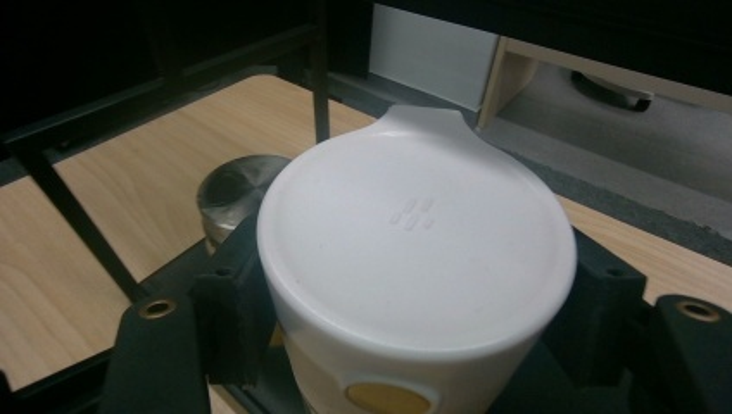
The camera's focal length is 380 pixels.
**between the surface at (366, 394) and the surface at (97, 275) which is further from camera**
the surface at (97, 275)

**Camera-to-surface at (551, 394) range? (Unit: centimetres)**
around 19.4 cm

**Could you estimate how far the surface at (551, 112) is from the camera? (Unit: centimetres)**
around 170.1 cm

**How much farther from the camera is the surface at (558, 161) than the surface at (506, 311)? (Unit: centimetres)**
around 138.3 cm

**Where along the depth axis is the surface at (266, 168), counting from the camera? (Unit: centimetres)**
around 17.7 cm

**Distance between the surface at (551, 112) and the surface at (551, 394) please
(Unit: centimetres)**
around 176.8 cm

